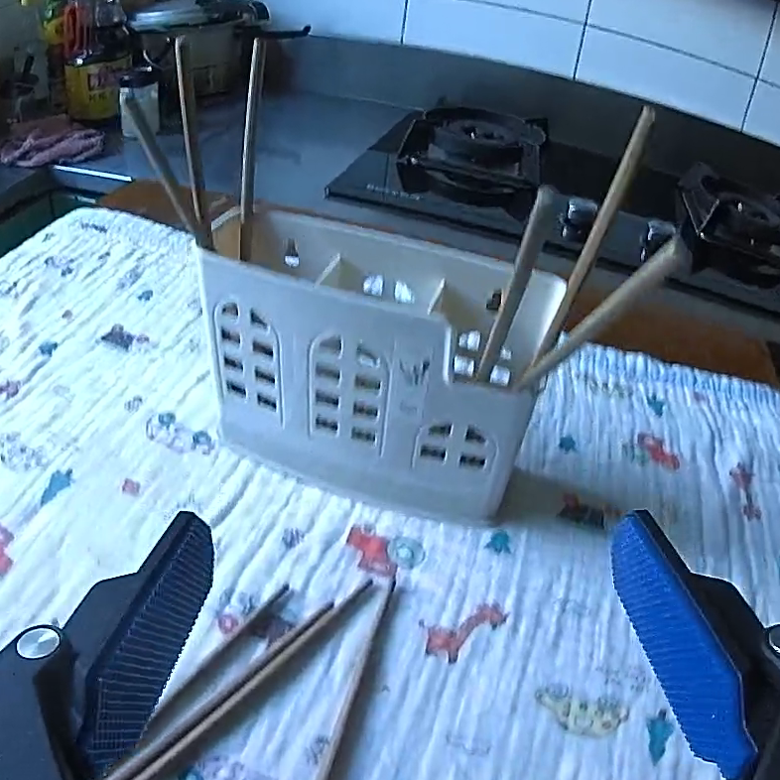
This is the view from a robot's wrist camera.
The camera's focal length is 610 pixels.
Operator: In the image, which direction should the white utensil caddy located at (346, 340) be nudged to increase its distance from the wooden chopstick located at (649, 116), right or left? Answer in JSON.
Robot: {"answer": "left"}
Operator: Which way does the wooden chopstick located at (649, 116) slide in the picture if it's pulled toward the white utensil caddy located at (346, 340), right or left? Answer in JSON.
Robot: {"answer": "left"}
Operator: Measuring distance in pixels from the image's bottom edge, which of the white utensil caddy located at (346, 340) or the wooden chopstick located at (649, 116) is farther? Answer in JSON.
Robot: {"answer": "the wooden chopstick"}
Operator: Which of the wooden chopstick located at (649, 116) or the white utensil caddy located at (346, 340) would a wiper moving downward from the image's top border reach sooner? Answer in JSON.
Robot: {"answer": "the wooden chopstick"}
